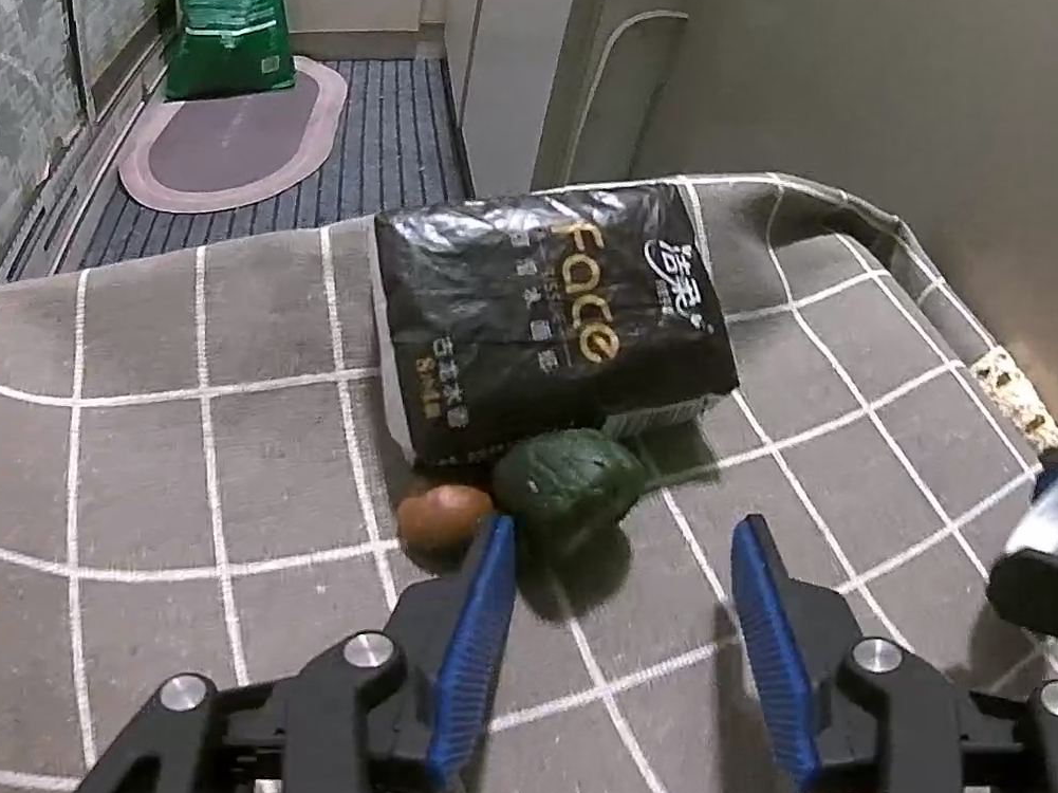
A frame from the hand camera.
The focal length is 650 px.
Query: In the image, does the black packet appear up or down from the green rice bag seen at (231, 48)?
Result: down
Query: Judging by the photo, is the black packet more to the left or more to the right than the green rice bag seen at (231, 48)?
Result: right
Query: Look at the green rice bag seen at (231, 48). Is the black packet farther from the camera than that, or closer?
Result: closer
